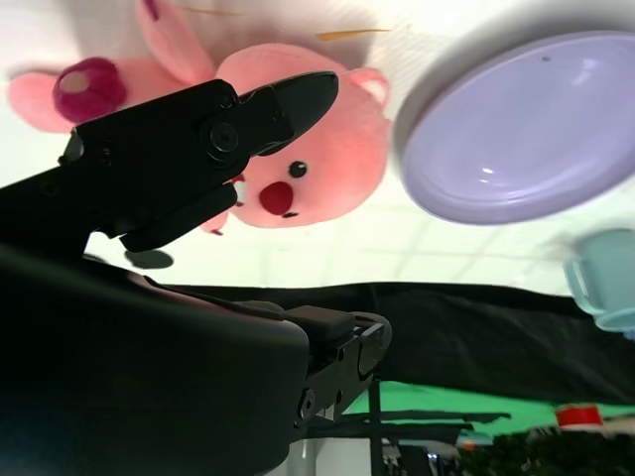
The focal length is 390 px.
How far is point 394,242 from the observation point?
469 millimetres

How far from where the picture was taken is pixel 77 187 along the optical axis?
66 millimetres

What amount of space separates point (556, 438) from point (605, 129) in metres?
4.825

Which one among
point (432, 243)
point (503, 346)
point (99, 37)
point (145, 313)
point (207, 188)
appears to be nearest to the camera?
point (145, 313)

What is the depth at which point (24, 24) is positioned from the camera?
0.233 metres

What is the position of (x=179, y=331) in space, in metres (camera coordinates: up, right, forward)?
(-0.015, -0.023, 0.063)

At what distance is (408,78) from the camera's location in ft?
0.883

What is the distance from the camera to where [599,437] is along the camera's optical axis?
12.437ft

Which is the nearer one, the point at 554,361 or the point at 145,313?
the point at 145,313

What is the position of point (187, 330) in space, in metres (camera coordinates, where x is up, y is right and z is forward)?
(-0.015, -0.022, 0.064)

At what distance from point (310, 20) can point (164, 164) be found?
0.649 feet

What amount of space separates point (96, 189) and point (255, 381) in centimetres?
4.5

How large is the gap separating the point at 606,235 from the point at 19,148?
0.590 meters

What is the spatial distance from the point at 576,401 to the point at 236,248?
86.2 centimetres

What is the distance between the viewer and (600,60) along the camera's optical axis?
0.251m

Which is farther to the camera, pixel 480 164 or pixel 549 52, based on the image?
pixel 480 164

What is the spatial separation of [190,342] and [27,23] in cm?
27.1

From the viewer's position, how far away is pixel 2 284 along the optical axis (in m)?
0.047

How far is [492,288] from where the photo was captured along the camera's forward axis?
89.7 centimetres

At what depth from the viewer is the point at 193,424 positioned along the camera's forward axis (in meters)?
0.065

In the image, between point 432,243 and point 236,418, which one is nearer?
point 236,418

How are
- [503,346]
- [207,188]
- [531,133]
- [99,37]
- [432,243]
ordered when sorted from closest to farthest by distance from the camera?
[207,188], [99,37], [531,133], [432,243], [503,346]

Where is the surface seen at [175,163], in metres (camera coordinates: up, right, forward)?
(0.016, -0.029, 0.078)
